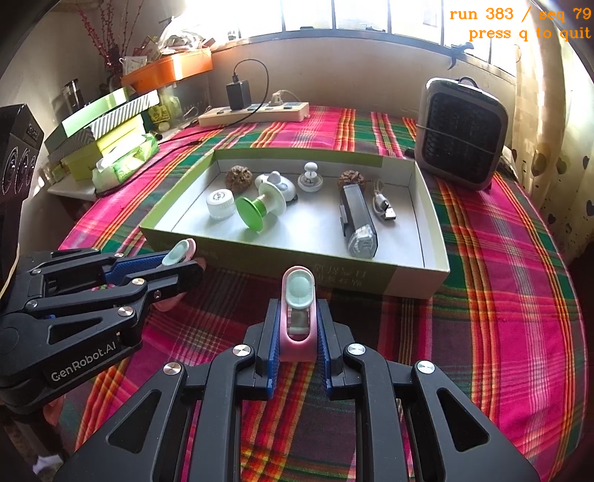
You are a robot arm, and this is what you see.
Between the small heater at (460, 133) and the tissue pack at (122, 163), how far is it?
510 millimeters

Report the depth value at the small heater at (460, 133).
188 millimeters

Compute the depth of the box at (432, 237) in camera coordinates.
152 millimeters

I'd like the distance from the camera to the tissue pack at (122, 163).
297 millimeters

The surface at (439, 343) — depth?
123 millimeters

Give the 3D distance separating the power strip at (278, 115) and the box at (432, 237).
384 millimeters

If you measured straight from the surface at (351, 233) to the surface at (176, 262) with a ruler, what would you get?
123 millimeters

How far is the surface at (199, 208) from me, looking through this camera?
229 millimeters

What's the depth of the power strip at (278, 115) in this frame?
400 millimeters

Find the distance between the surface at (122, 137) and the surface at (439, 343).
636 millimeters

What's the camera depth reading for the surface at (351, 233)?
165 millimeters

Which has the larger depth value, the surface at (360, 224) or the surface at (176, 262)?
The surface at (360, 224)

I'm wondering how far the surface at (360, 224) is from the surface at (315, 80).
535 millimeters

